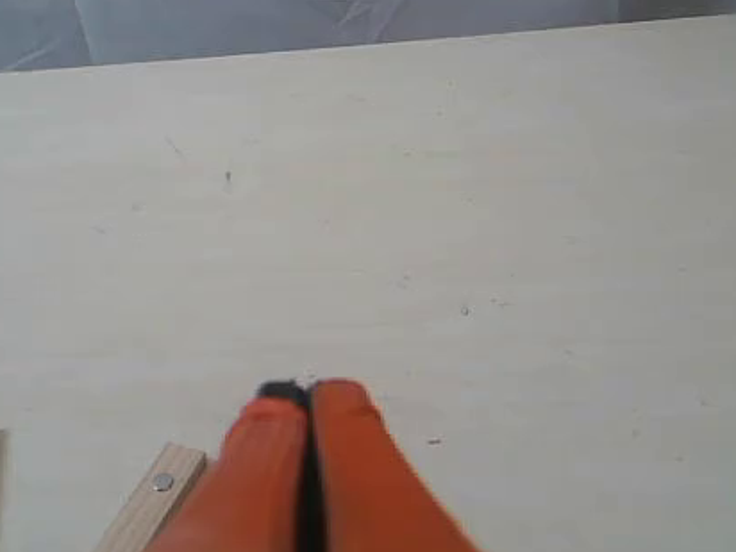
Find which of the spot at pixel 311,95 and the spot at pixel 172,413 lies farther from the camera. Of the spot at pixel 311,95 and the spot at pixel 172,413, the one farther from the camera is the spot at pixel 311,95.
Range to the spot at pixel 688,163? The z-distance from the camera to the spot at pixel 688,163 is 0.51 m.
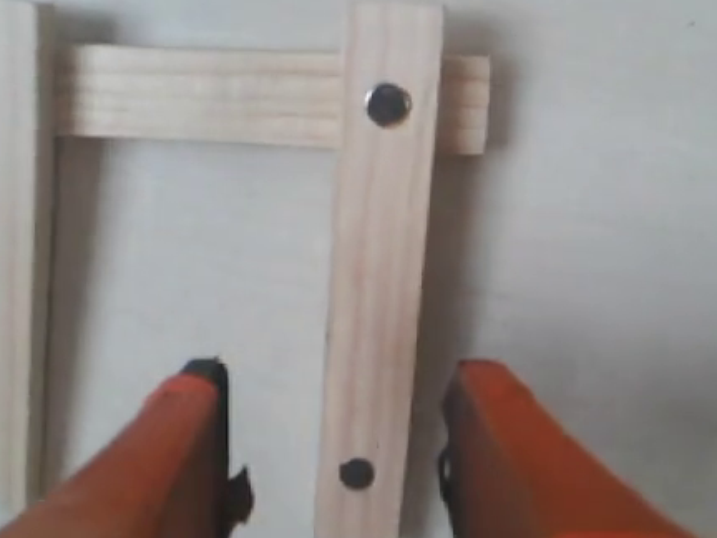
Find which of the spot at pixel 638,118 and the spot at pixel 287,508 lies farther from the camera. Of the spot at pixel 638,118 and the spot at pixel 287,508, the one farther from the camera is the spot at pixel 287,508.
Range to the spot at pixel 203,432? The z-distance from the camera to the spot at pixel 203,432 is 0.10 m.
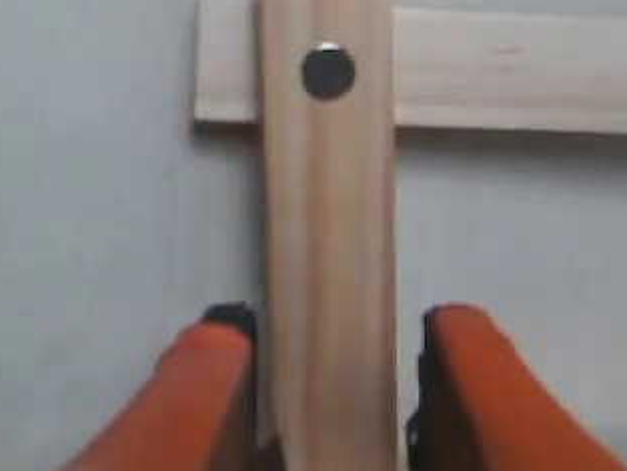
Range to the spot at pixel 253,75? The z-distance from the camera to the spot at pixel 253,75 is 0.13 m.
